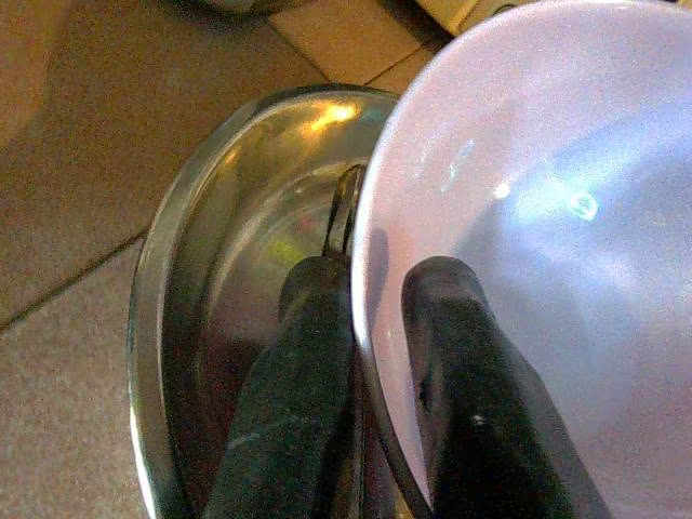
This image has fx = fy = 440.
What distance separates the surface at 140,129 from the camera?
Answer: 0.134 meters
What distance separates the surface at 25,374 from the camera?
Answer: 0.093 meters
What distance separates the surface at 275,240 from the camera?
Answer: 0.140 meters
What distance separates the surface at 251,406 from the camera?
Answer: 0.060 meters
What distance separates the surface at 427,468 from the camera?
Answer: 0.068 meters
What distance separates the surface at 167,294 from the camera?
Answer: 0.107 meters
